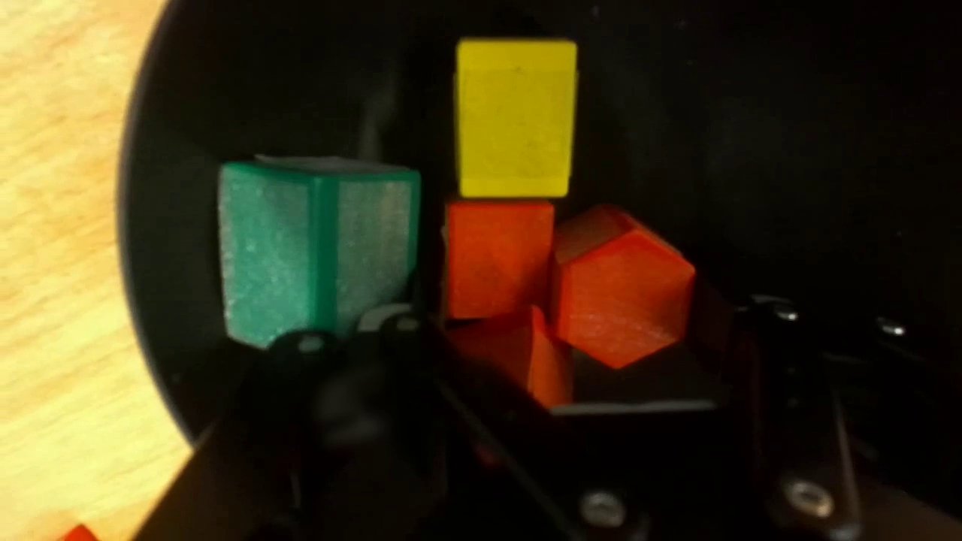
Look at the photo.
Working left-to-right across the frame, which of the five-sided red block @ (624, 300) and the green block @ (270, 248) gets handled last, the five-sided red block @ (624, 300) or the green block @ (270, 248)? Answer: the five-sided red block
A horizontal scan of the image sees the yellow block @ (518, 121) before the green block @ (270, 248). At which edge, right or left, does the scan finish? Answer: left
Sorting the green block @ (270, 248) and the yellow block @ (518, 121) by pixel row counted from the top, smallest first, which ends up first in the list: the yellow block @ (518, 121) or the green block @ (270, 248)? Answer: the yellow block
